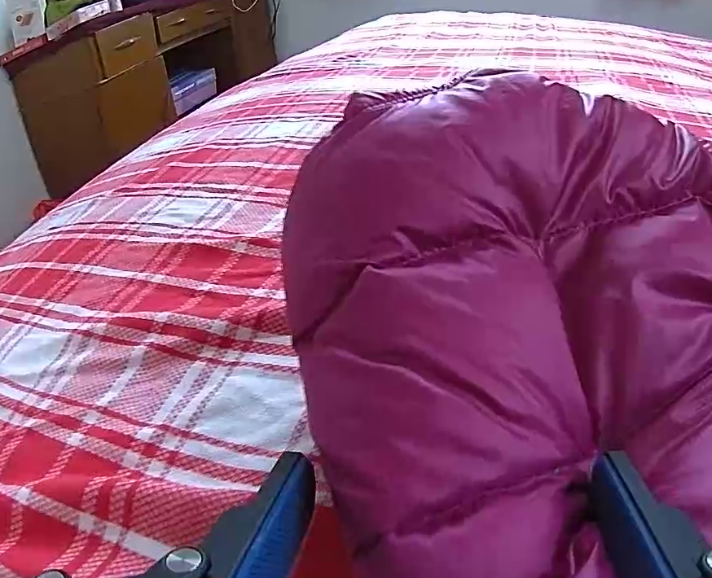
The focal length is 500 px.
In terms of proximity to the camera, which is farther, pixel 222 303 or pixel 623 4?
pixel 623 4

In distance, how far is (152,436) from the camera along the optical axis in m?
0.195

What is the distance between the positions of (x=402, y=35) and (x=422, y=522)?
0.907m

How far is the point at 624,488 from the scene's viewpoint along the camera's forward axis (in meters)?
0.085

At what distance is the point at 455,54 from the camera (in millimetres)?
650

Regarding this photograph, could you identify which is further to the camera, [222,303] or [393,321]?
[222,303]

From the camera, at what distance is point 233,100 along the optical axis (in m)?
0.567

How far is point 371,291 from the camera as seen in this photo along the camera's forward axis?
4.87 inches

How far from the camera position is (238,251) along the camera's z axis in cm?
27.8

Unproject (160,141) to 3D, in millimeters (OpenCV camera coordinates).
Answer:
(-208, -153, 479)

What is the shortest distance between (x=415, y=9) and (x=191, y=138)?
182.8cm

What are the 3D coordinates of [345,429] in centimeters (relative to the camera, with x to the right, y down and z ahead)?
(-0.3, 3.3, 11.4)

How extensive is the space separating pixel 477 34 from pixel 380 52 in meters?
0.223

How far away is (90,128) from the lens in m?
1.419

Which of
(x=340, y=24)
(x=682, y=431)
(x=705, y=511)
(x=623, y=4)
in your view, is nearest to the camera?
(x=705, y=511)

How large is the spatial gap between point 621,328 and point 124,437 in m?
0.197

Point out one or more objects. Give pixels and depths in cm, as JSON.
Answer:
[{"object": "wooden dresser", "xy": [120, 94], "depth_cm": 142.7}, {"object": "red plaid bed", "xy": [103, 338], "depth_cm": 24.6}, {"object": "jacket", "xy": [525, 338], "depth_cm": 11.6}]

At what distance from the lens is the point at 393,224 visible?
13.2 centimetres
